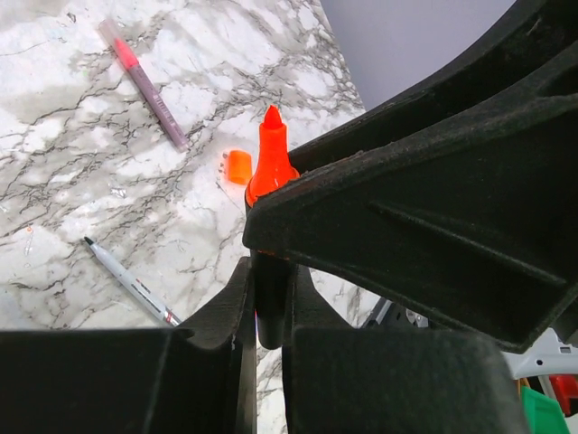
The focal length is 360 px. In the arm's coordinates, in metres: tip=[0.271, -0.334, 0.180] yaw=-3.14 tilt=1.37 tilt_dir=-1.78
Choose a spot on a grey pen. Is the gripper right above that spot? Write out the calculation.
Grey pen: pixel (135, 287)
Spot straight below the gripper: (115, 310)
Gap right in the image: about 0.008 m
Gap up in the image: about 0.017 m
Image right, in the arm's axes = (cos(yaw), sin(yaw)) = (cos(-3.14), sin(-3.14)) = (-1.000, -0.002)
Image up, in the arm's axes = (-sin(yaw), cos(yaw)) = (0.002, -1.000)
Move = gap right * image right + gap up * image up = 0.008 * (-1.000, -0.002) + 0.017 * (0.002, -1.000) = (-0.008, -0.017) m
New position = tip + move = (0.271, -0.334) + (-0.008, -0.017) = (0.263, -0.351) m
Length of the move = sqrt((-0.008)^2 + (-0.017)^2) = 0.019 m
Lined up (within 0.02 m)? 0.019 < 0.02, so yes
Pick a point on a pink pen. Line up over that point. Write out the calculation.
Pink pen: pixel (109, 29)
Spot straight below the gripper: (115, 310)
Gap right in the image: about -0.054 m
Gap up in the image: about 0.230 m
Image right, in the arm's axes = (cos(yaw), sin(yaw)) = (cos(-3.14), sin(-3.14)) = (-1.000, -0.002)
Image up, in the arm's axes = (-sin(yaw), cos(yaw)) = (0.002, -1.000)
Move = gap right * image right + gap up * image up = -0.054 * (-1.000, -0.002) + 0.230 * (0.002, -1.000) = (0.054, -0.230) m
New position = tip + move = (0.271, -0.334) + (0.054, -0.230) = (0.325, -0.564) m
Length of the move = sqrt(0.054^2 + (-0.230)^2) = 0.236 m
Already lined up (within 0.02 m)? 0.236 >= 0.02, so no
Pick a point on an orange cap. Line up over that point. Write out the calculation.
Orange cap: pixel (237, 163)
Spot straight below the gripper: (115, 310)
Gap right in the image: about 0.087 m
Gap up in the image: about 0.157 m
Image right, in the arm's axes = (cos(yaw), sin(yaw)) = (cos(-3.14), sin(-3.14)) = (-1.000, -0.002)
Image up, in the arm's axes = (-sin(yaw), cos(yaw)) = (0.002, -1.000)
Move = gap right * image right + gap up * image up = 0.087 * (-1.000, -0.002) + 0.157 * (0.002, -1.000) = (-0.087, -0.157) m
New position = tip + move = (0.271, -0.334) + (-0.087, -0.157) = (0.184, -0.491) m
Length of the move = sqrt((-0.087)^2 + (-0.157)^2) = 0.179 m
Already lined up (within 0.02 m)? 0.179 >= 0.02, so no
